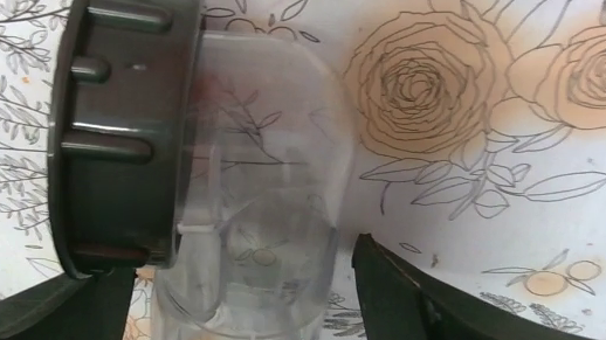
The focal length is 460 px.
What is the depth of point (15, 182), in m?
0.171
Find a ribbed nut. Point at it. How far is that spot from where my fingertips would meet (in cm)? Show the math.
Where the fingertips would meet: pixel (245, 248), depth ~ 14.9 cm
Ribbed nut: pixel (115, 126), depth ~ 8.2 cm
Ahead = object depth - fingertip depth = 8.2 - 14.9 = -6.7 cm
Right of the fingertips ~ -2.3 cm
Down from the fingertips ~ -3.0 cm
Total distance = sqrt(ahead**2 + right**2 + down**2) = sqrt((-6.7)**2 + (-2.3)**2 + (-3.0)**2) = 7.7 cm
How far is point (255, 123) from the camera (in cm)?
11.7
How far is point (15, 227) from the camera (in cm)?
18.5
